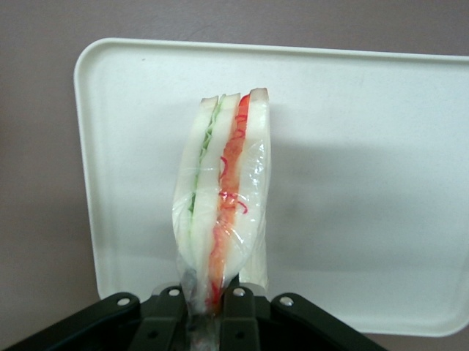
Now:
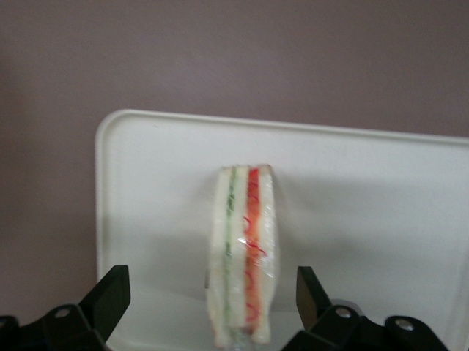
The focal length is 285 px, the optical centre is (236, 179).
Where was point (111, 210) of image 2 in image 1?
[99, 160]
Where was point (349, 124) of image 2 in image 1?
[368, 49]
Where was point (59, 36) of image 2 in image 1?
out of view
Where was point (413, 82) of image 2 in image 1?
out of view
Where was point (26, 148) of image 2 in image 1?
out of view
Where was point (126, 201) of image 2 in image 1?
[115, 150]
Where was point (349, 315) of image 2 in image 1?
on the gripper
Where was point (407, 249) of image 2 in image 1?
[426, 190]
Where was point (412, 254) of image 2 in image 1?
[432, 195]
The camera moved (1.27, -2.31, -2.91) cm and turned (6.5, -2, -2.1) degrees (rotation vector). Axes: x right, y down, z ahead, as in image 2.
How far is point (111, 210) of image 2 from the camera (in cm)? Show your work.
Same point in image 1: (99, 160)
Lens distortion: small
With the camera's turn undone = (99, 160) rotated by (-6.5, 2, 2.1) degrees = (112, 188)
Parallax in y = 188 - 210 = -22 px
Pixels from centre = 188 - 179 = 9 px
Depth = (focal length · move down - pixels from centre · move ahead) / parallax = (285 · (-2.31) - 9 · (-2.91)) / (-22) = (-658.35 - (-26.19)) / (-22) = -632.16 / (-22) = 28.7 cm
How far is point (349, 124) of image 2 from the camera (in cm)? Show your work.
Same point in image 1: (368, 49)
Lens distortion: small
With the camera's turn undone = (368, 49) rotated by (-6.5, 2, 2.1) degrees = (378, 89)
Parallax in y = 89 - 124 = -35 px
Pixels from centre = 89 - 179 = -90 px
Depth = (focal length · move down - pixels from centre · move ahead) / parallax = (285 · (-2.31) - (-90) · (-2.91)) / (-35) = (-658.35 - 261.9) / (-35) = -920.25 / (-35) = 26.3 cm
